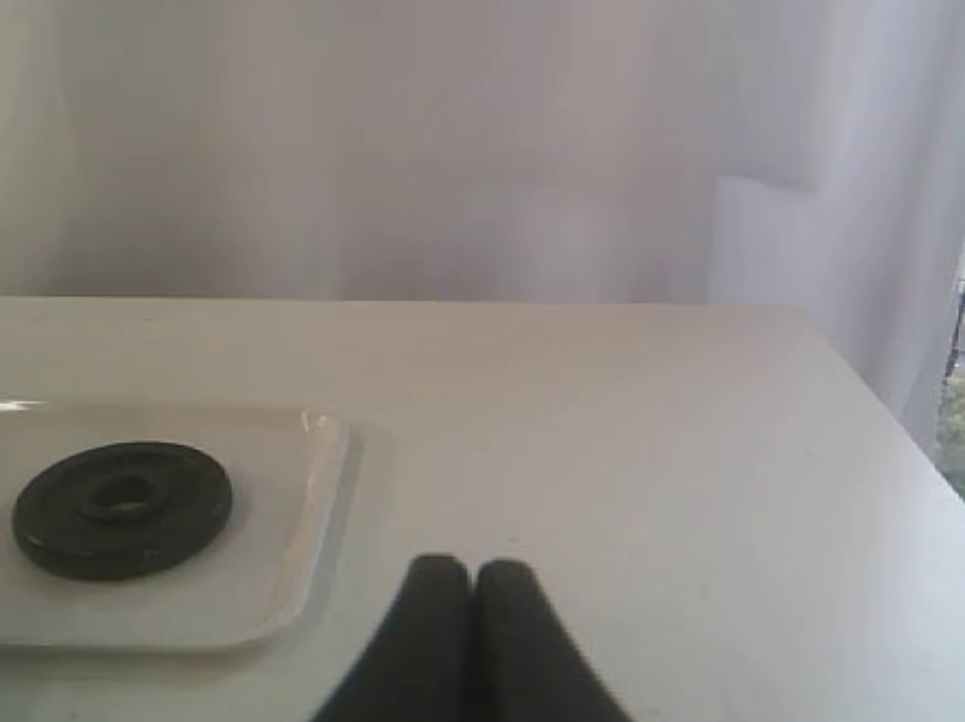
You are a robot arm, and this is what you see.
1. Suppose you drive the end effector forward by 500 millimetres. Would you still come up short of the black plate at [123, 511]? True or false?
false
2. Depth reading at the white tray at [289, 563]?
474 millimetres
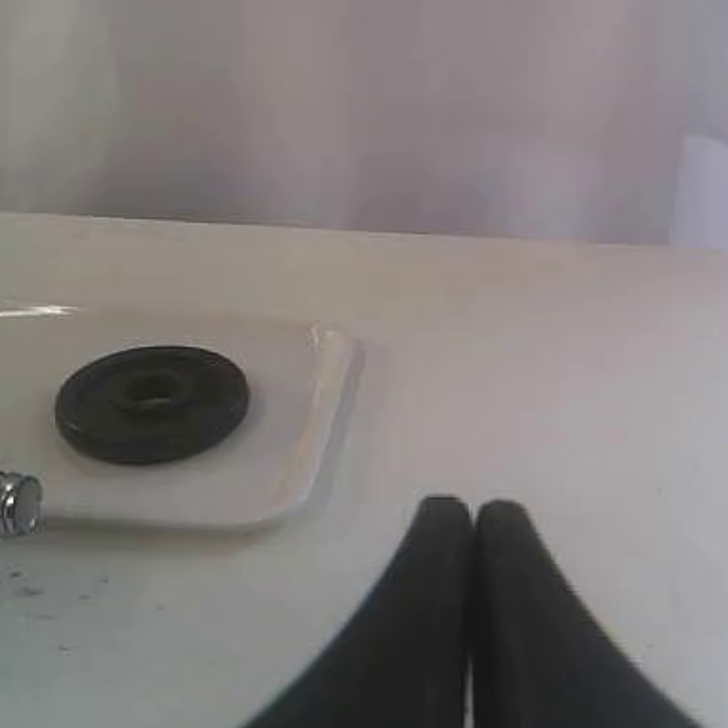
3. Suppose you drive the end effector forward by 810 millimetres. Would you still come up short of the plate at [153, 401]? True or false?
false
